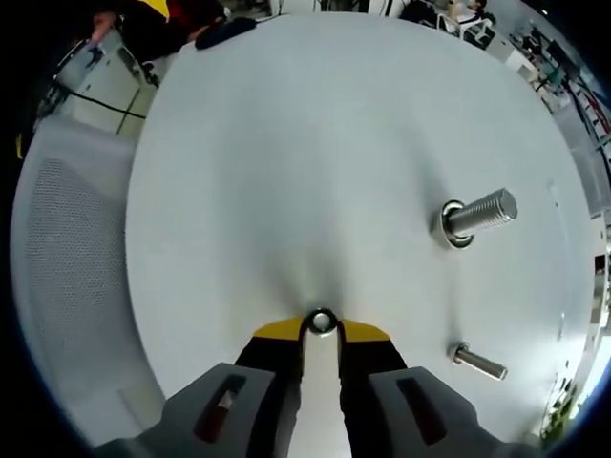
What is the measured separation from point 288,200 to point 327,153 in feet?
0.155

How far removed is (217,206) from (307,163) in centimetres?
7.3

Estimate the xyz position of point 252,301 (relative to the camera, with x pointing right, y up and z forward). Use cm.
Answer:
(-3.9, -4.5, 12.4)

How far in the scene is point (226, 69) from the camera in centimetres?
16.9

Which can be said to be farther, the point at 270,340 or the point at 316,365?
the point at 316,365

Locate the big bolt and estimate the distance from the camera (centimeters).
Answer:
(474,216), 9.0 centimeters

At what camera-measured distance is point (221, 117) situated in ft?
0.498

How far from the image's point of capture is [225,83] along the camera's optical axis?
163 mm

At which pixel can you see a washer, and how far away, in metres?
[322, 322], 0.120 metres

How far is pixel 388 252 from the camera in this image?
129 mm

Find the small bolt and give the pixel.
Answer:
(477, 363)

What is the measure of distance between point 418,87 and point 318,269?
0.226 meters

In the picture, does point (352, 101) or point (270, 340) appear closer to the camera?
point (270, 340)

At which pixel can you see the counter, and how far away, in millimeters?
[287,172], 140 millimeters

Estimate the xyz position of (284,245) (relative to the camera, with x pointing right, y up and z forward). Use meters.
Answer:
(-0.019, -0.008, 0.130)

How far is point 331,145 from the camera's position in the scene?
0.473 ft

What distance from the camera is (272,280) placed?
0.126m

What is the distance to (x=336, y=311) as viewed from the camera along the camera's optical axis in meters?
0.123

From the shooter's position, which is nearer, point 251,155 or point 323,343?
point 323,343

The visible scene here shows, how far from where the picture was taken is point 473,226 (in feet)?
0.310

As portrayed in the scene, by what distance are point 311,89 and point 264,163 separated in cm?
9.3
